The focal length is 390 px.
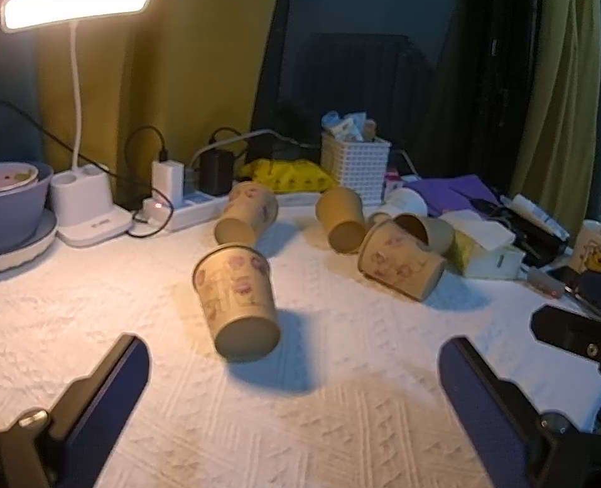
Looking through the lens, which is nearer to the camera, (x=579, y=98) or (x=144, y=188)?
(x=144, y=188)

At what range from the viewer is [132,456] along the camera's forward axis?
196 millimetres

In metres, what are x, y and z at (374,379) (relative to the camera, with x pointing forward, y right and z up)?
(0.298, 0.061, -0.110)

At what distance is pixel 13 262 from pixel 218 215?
0.989 feet

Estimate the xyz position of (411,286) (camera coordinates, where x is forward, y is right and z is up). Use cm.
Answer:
(39.8, 11.8, -4.6)

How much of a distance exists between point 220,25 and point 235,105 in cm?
13.3

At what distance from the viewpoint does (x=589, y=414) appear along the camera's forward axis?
255 millimetres

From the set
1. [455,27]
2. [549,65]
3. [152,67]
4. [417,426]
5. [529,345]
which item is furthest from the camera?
[455,27]

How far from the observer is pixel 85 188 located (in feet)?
1.452

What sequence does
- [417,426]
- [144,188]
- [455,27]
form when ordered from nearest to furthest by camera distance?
[417,426] → [144,188] → [455,27]

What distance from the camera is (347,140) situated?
64.2 centimetres

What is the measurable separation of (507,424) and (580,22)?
54.43 inches

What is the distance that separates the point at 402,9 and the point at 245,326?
0.938 metres

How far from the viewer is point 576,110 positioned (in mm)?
938

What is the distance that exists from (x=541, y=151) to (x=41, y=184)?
126.1 cm

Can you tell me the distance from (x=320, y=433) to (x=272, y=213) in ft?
1.031

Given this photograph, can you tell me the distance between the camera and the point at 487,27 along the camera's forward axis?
987mm

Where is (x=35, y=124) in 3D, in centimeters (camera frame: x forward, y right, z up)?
(39.7, -34.5, 15.6)

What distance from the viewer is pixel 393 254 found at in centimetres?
40.6

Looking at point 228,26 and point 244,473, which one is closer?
point 244,473

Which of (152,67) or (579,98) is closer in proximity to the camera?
(152,67)

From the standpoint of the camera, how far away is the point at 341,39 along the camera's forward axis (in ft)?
2.428

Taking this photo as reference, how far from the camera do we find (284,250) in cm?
49.4
